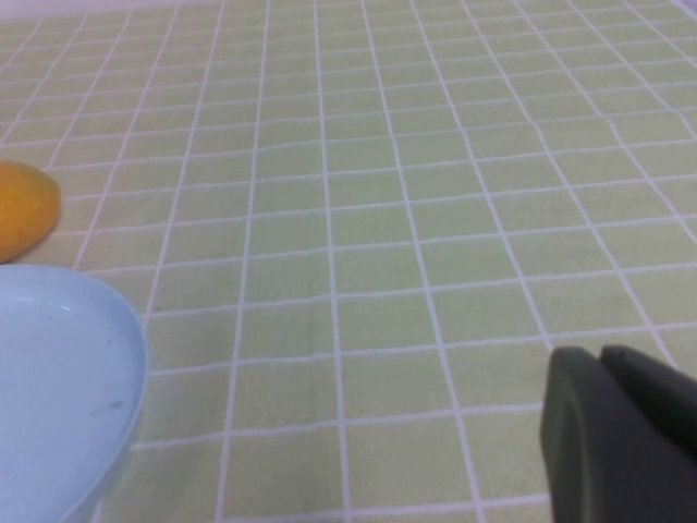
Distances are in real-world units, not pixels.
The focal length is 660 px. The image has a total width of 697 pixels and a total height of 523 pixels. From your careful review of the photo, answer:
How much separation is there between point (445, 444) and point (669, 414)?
0.651 ft

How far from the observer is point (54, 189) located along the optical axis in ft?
1.384

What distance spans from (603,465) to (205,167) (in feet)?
1.371

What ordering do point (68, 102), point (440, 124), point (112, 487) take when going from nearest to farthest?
point (112, 487) < point (440, 124) < point (68, 102)

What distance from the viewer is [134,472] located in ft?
0.918

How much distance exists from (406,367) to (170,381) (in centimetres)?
11.3

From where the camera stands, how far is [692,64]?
0.543 meters

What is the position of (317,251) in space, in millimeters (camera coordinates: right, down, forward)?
(-17, -14, 386)

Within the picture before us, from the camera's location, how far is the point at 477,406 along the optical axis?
29.6 cm

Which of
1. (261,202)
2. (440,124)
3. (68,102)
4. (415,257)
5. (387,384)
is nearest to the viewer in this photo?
(387,384)

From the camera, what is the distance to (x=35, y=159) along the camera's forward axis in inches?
18.92

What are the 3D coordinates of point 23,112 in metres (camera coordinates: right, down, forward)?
(-0.262, -0.132, 0.540)

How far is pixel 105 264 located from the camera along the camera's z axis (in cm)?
38.5

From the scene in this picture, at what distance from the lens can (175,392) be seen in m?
0.311

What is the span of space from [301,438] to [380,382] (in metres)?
0.046

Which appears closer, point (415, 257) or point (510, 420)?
point (510, 420)

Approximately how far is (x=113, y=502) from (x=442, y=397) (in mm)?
146

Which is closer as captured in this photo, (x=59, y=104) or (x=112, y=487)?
(x=112, y=487)

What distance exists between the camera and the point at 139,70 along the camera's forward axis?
0.594 metres

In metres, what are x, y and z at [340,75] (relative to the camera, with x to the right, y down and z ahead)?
(-0.005, -0.170, 0.564)

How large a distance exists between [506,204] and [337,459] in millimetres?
207

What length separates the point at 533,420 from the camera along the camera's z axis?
0.948ft

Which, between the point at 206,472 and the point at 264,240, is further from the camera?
the point at 264,240
